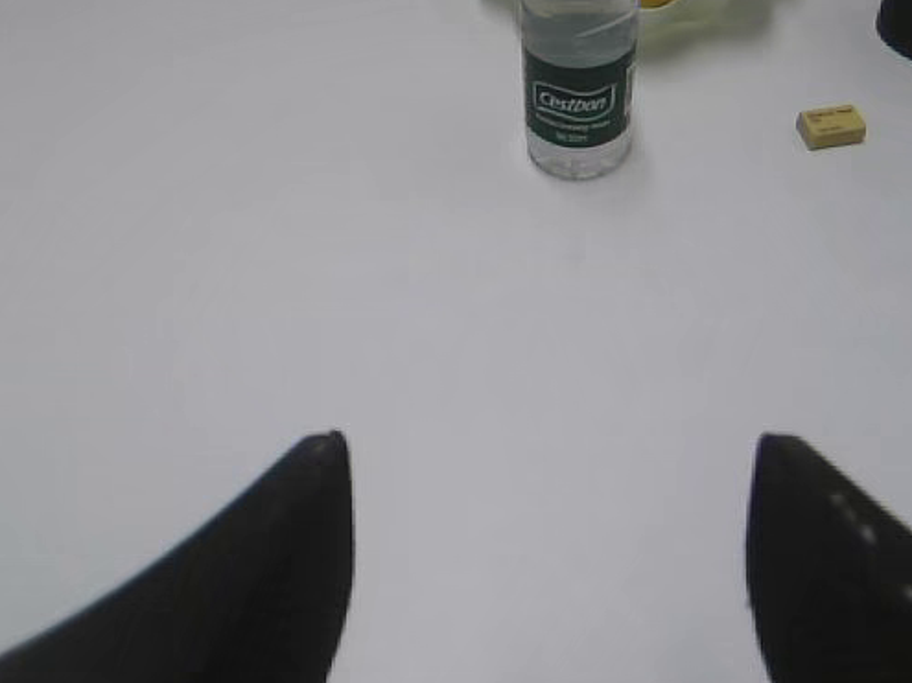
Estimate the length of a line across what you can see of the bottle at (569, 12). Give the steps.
Actual span ≈ 5.5 cm
Opposite edges: (520, 12), (638, 12)
Span in pixels = 638 − 520 = 118 px
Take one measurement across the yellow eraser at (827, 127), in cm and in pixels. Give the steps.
Actual span ≈ 3.4 cm
Opposite edges: (800, 131), (862, 122)
Span in pixels = √((862 − 800)² + (131 − 122)²) = 63 px
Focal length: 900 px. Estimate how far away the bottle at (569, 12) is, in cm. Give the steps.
Distance = focal length × actual span / span in pixels = 900 × 5.5 / 118 = 41.9 cm
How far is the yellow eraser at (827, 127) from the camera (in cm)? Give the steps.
Distance = focal length × actual span / span in pixels = 900 × 3.4 / 63 = 48.6 cm
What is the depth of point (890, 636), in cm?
7.6
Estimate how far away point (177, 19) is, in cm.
60.2
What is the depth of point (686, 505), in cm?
35.5
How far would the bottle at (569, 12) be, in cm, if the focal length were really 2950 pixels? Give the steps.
Distance = focal length × actual span / span in pixels = 2950 × 5.5 / 118 = 137.5 cm
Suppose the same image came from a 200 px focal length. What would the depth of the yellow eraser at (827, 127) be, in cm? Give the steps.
Distance = focal length × actual span / span in pixels = 200 × 3.4 / 63 = 10.8 cm
